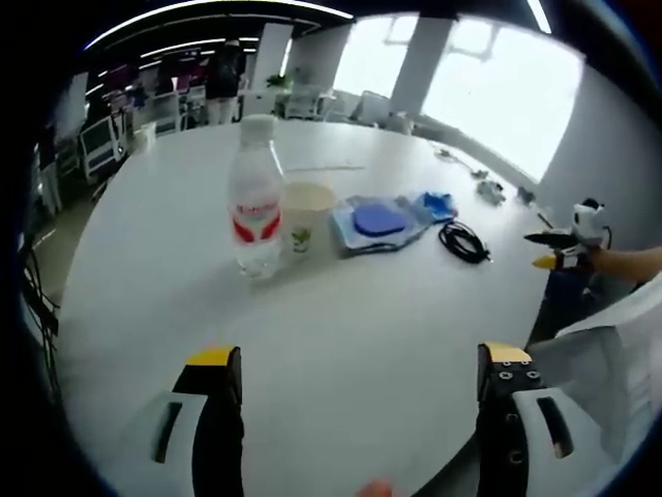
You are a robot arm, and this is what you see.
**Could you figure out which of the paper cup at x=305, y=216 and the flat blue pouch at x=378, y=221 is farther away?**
flat blue pouch

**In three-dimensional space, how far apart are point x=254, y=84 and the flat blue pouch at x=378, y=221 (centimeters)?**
571.4

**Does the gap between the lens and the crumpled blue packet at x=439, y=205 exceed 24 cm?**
yes

